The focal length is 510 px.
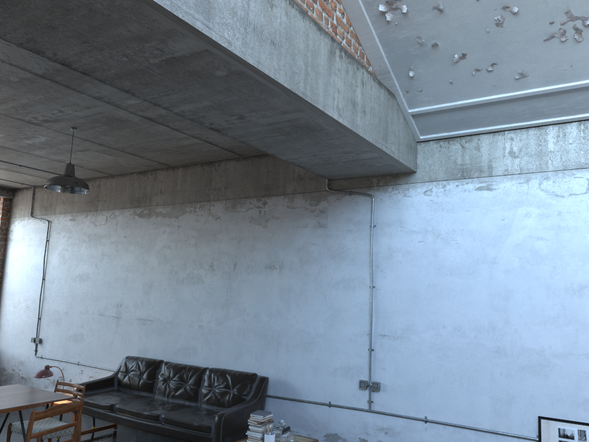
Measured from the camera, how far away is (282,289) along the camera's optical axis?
6467 millimetres

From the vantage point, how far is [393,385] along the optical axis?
5529 mm

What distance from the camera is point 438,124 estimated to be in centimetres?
547

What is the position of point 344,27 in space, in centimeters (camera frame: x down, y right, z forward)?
(-173, 45, 456)

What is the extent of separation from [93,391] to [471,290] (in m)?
5.15

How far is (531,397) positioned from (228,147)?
4.49m

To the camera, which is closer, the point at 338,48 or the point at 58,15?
the point at 58,15

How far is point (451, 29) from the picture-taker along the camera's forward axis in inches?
176

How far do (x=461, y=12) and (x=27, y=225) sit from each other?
869 cm

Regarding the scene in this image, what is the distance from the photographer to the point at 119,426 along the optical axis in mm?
7529

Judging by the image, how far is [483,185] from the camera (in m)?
5.31

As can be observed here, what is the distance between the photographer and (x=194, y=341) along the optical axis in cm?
713

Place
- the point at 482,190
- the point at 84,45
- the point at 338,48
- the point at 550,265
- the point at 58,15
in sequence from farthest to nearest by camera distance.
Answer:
the point at 482,190 > the point at 550,265 > the point at 338,48 > the point at 84,45 > the point at 58,15

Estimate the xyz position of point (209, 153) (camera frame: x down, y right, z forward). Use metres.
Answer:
(-0.93, -1.18, 7.05)

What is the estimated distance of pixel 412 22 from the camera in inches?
177

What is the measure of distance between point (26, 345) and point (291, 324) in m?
5.74

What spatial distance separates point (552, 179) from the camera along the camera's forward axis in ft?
16.3

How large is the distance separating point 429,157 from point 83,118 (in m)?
3.91

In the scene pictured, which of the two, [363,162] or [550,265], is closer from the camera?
[550,265]

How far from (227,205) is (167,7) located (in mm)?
4658

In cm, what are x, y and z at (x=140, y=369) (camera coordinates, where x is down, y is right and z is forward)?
(206, -214, 708)

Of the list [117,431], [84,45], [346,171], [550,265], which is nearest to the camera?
[84,45]
